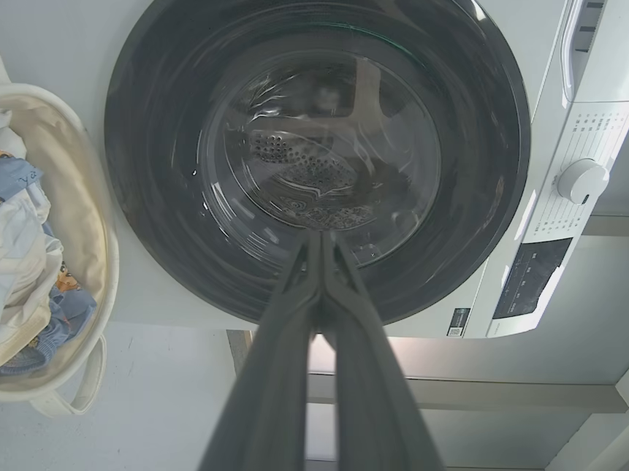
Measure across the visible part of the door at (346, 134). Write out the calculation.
True size ≈ 46.4 cm
Endpoints: (104, 134), (528, 134)
Apparent size = 528 - 104 = 424 px
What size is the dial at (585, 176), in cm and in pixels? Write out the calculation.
True size ≈ 5.6 cm
Endpoints: (571, 201), (595, 161)
Apparent size = sqrt((595 - 571)^2 + (201 - 161)^2) = 47 px
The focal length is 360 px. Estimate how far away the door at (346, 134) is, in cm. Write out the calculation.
Distance = focal length * true size / apparent size = 360 * 46.4 / 424 = 39.4 cm
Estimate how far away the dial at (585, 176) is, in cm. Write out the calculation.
Distance = focal length * true size / apparent size = 360 * 5.6 / 47 = 42.9 cm
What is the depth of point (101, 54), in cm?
39.3
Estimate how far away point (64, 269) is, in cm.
43.9
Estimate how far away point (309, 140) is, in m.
0.467
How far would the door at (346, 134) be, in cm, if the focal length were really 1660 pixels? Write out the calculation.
Distance = focal length * true size / apparent size = 1660 * 46.4 / 424 = 181.7 cm
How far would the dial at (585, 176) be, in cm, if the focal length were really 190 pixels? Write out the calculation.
Distance = focal length * true size / apparent size = 190 * 5.6 / 47 = 22.6 cm
